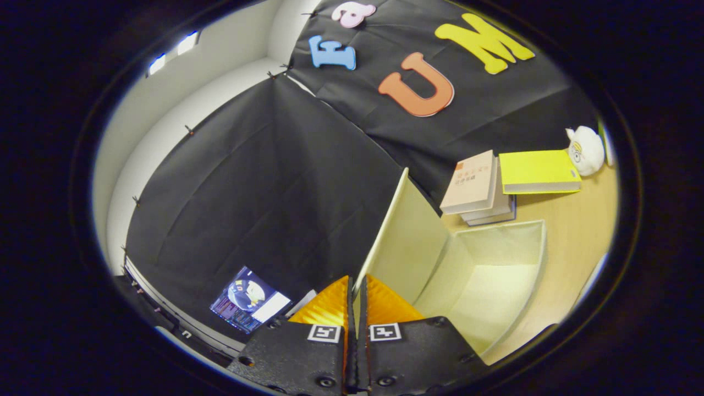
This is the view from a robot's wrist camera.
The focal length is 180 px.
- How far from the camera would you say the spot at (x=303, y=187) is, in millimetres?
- 838 millimetres
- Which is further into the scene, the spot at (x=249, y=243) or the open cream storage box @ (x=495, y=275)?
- The spot at (x=249, y=243)
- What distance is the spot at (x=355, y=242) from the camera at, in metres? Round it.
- 0.88 metres
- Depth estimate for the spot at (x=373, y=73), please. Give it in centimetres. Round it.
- 63 centimetres
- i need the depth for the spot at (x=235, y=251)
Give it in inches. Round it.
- 28 inches
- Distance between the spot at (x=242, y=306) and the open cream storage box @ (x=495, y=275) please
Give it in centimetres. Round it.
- 108 centimetres
